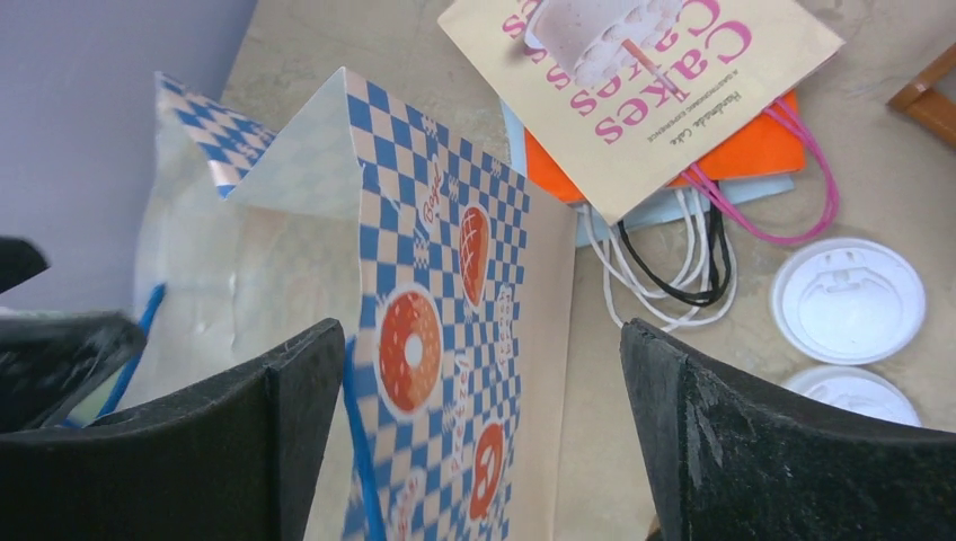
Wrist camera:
Query: If the camera rolled a full turn around its lens axis, which side of the image would the white lid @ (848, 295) be on, left or right?
Result: right
Query: Does hugging the right side of the frame give more or less clearance from the white lid than hugging the left side?
Result: less
